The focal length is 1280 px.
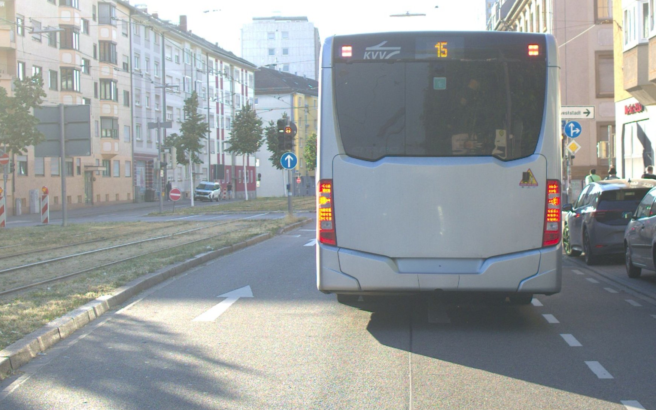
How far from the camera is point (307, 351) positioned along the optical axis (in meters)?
11.8

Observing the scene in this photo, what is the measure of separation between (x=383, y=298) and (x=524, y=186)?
201cm

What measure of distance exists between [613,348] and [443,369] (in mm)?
2309

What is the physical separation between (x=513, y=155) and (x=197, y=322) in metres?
4.02

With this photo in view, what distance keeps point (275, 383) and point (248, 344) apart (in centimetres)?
244

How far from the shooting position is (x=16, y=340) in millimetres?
11717

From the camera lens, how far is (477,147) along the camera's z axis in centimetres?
1288

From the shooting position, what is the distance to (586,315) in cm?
1518

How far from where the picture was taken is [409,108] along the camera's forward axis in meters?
12.9

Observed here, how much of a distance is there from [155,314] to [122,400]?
6083 mm

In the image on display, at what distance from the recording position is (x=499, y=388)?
9791mm

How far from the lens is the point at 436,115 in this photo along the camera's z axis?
510 inches

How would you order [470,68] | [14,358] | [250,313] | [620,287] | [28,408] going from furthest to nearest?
[620,287], [250,313], [470,68], [14,358], [28,408]

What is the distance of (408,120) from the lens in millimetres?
12902

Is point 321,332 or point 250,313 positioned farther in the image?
point 250,313

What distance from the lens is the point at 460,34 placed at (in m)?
13.0

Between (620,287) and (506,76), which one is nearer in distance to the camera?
(506,76)

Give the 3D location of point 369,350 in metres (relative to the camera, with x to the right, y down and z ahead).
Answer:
(0.39, 1.35, 12.04)

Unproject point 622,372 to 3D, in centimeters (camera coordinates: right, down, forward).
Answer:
(242, 137, 1056)

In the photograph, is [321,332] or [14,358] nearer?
[14,358]

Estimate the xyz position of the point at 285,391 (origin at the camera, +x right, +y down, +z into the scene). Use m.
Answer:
(-0.32, 1.38, 9.52)

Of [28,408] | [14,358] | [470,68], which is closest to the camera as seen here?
[28,408]

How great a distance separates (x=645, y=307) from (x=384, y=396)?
7.65 metres
